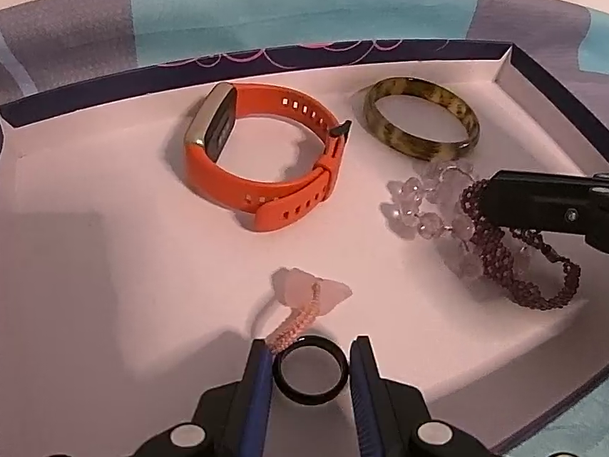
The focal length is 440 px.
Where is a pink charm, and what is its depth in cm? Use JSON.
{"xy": [311, 296], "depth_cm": 14.4}
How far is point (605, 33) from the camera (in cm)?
36.1
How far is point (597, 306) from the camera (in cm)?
16.1
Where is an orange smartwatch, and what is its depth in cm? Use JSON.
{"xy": [275, 206], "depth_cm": 15.1}
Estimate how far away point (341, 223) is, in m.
0.169
